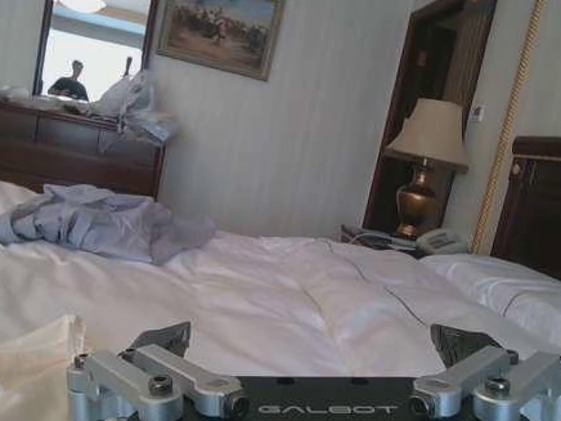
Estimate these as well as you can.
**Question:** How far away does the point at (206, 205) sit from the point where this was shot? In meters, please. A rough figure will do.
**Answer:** 3.76 m

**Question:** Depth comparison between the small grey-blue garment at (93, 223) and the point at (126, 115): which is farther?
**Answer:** The point at (126, 115)

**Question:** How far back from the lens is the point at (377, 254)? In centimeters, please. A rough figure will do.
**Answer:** 171 cm

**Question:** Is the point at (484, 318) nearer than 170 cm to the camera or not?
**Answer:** Yes

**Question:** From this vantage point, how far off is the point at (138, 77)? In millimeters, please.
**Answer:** 3200 mm

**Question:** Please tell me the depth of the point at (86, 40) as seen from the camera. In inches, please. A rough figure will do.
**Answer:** 134 in

